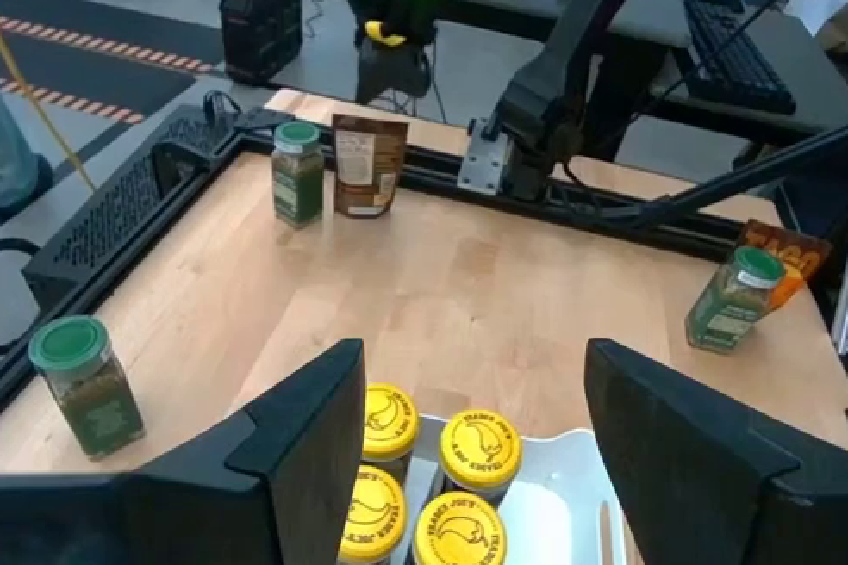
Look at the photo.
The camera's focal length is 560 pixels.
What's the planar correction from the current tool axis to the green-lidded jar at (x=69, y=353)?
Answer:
The gripper should go 23 centimeters left and 11 centimeters down.
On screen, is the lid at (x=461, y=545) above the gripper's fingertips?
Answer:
No.
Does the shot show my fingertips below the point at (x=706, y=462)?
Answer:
No.
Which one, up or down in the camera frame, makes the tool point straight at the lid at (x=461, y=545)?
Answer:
The answer is down.
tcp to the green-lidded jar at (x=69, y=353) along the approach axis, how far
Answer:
21 centimeters from the fingertips.
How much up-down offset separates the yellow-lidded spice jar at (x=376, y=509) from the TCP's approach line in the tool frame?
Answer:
Shift 16 centimeters down to line up.
